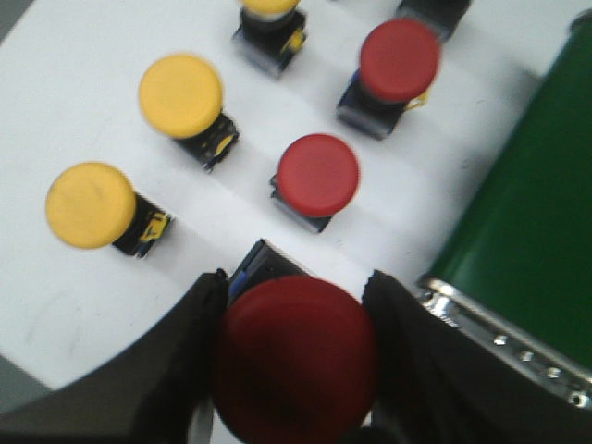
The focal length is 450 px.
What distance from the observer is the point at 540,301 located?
204 millimetres

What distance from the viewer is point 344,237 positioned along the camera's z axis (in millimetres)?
275

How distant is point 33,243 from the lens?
267 millimetres

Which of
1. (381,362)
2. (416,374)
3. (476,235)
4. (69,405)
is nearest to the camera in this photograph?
(69,405)

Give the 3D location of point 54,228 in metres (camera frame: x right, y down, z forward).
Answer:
(-0.105, 0.012, 0.198)

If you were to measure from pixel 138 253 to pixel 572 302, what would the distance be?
213 millimetres

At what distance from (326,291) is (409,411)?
0.098 ft

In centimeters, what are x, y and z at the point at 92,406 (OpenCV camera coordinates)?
(-2.8, 2.8, 6.2)

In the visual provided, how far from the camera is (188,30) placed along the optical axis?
0.29 meters

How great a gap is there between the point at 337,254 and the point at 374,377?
17.1cm

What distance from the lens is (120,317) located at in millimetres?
262

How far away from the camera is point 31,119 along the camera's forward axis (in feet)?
0.92

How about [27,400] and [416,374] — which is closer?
[416,374]

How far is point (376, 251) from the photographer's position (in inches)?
10.80

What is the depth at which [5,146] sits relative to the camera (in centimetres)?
27.7

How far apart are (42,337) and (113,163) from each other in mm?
107

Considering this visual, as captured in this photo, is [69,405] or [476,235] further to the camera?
[476,235]
